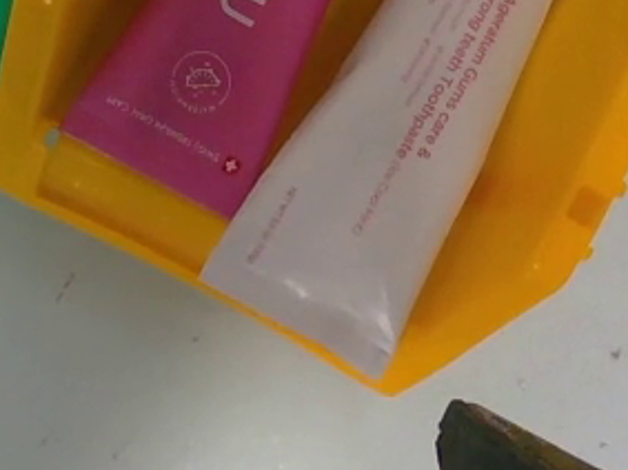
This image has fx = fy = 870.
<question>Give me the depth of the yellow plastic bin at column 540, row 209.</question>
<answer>Looks like 7.3 in.</answer>
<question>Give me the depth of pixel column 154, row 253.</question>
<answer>Looks like 8.1 in.</answer>
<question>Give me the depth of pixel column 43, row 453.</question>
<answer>Looks like 9.5 in.</answer>
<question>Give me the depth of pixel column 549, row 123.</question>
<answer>Looks like 7.8 in.</answer>
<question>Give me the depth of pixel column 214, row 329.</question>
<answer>Looks like 9.7 in.</answer>
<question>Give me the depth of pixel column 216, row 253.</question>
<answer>Looks like 7.6 in.</answer>
